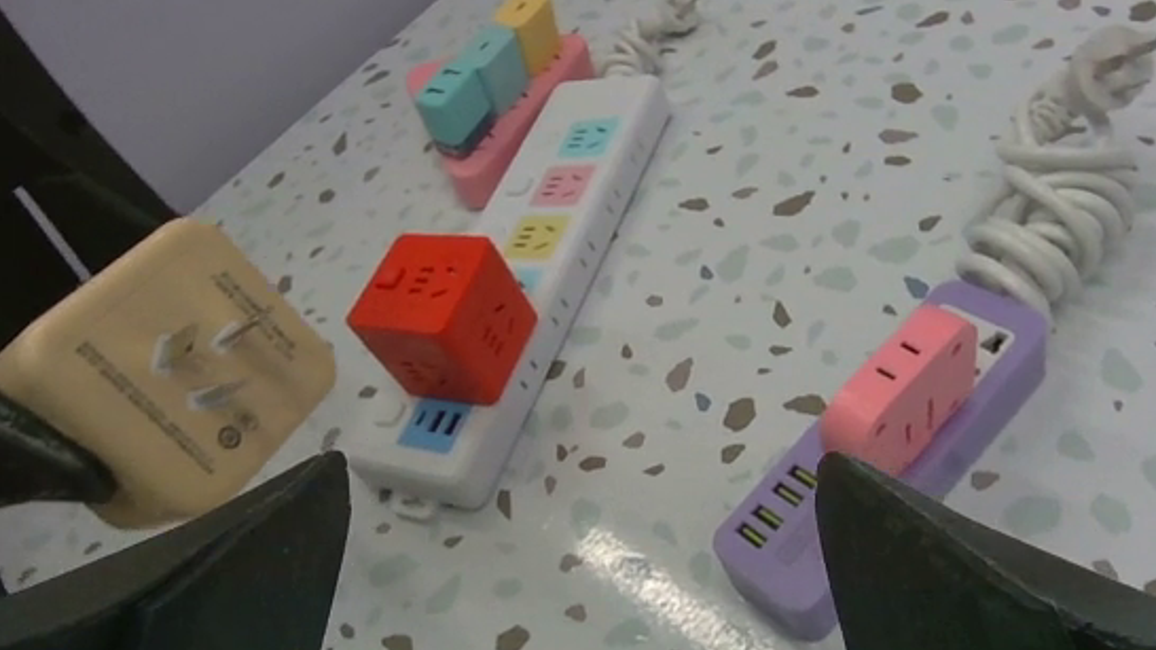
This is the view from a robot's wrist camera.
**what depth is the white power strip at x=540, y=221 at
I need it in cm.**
48.1 centimeters

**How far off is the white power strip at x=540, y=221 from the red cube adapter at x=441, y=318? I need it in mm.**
134 millimeters

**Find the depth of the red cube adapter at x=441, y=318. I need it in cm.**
36.9 centimeters

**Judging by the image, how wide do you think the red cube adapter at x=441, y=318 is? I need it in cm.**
8.0 centimeters

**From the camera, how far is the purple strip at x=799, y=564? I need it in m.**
0.306 meters

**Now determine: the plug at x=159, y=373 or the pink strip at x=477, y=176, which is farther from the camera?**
The pink strip

